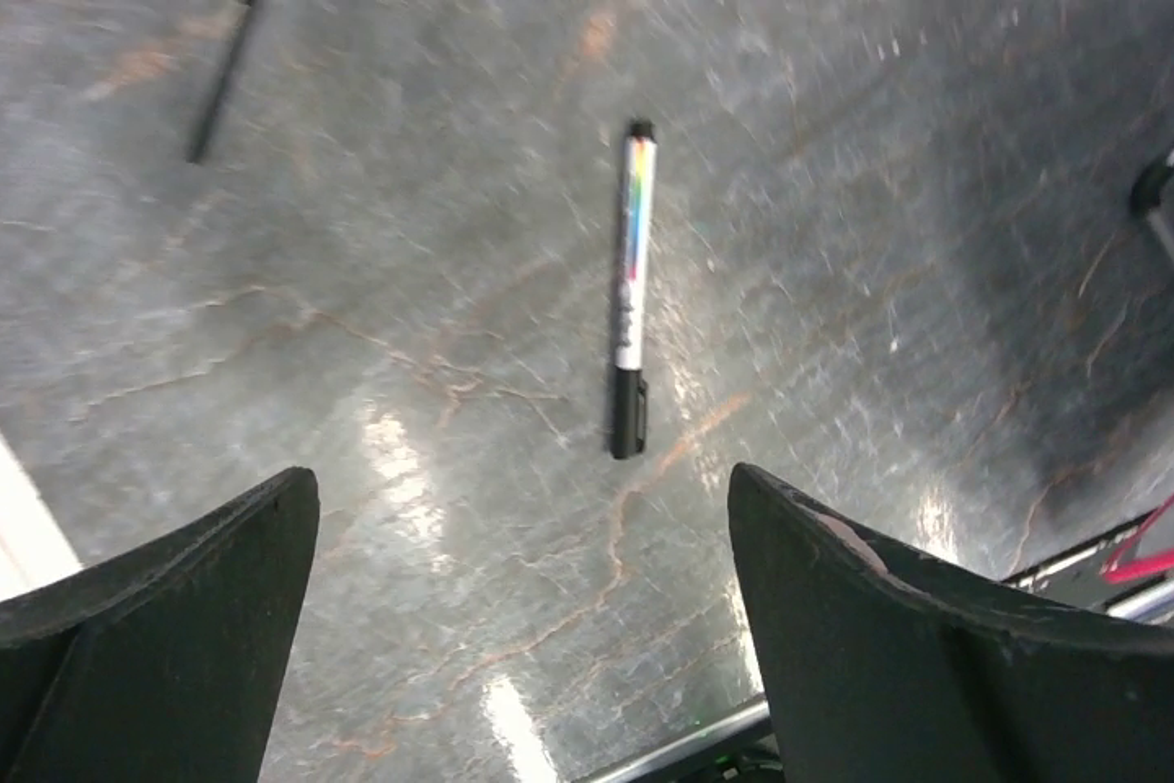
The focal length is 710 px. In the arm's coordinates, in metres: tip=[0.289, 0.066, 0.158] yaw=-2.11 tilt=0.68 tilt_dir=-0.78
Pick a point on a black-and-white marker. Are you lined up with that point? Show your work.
Black-and-white marker: at (631, 284)
Going straight down, the gripper lands at: (455, 358)
Error right in the image: about 0.076 m
Error up in the image: about 0.029 m
Image right, in the arm's axes = (cos(yaw), sin(yaw)) = (cos(-2.11), sin(-2.11)) = (-0.513, -0.858)
Image up, in the arm's axes = (-sin(yaw), cos(yaw)) = (0.858, -0.513)
Move = error right * image right + error up * image up = 0.076 * (-0.513, -0.858) + 0.029 * (0.858, -0.513) = (-0.014, -0.080) m
New position = tip + move = (0.289, 0.066) + (-0.014, -0.080) = (0.275, -0.014) m
Distance to move = sqrt((-0.014)^2 + (-0.080)^2) = 0.081 m
Lined up (within 0.02 m)? 0.081 >= 0.02, so no
